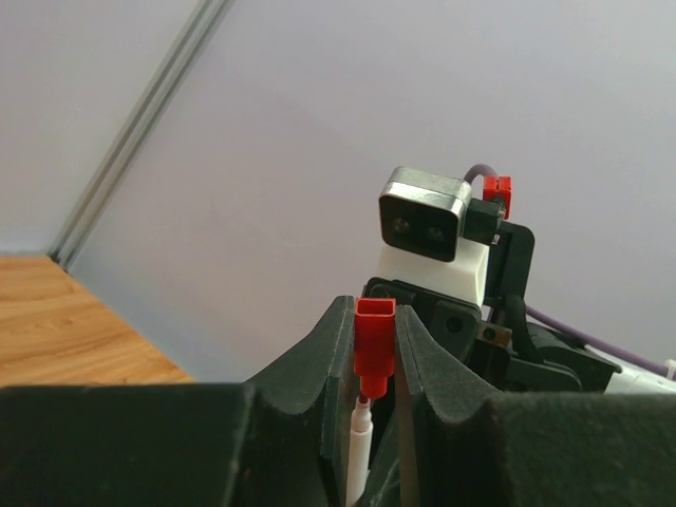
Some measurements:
1. Point (179, 419) is how far from the camera?
A. 3.4 cm
B. 6.2 cm
A. 3.4 cm
2. what depth is point (499, 338) at
A. 15.4 cm
B. 6.9 cm
C. 10.3 cm
D. 23.0 cm
D. 23.0 cm
3. Tell me how far into the scene point (92, 292) sits, measured from the camera.
A. 41.0 cm
B. 81.8 cm
C. 57.9 cm
B. 81.8 cm
4. how far past point (651, 190) is point (10, 258), depth-wise
A. 2.9 cm
B. 10.2 cm
C. 5.4 cm
D. 19.2 cm
B. 10.2 cm
5. Is it the case that point (623, 70) is closer to the camera than point (182, 356)?
A. No
B. Yes
B. Yes
6. I want to know how far point (623, 70) is from point (182, 356).
A. 42.1 cm
B. 80.0 cm
C. 152.0 cm
D. 288.7 cm
B. 80.0 cm
7. Can you measure point (92, 292) to point (179, 419)?
A. 54.3 cm
B. 33.3 cm
C. 20.4 cm
D. 88.6 cm
D. 88.6 cm
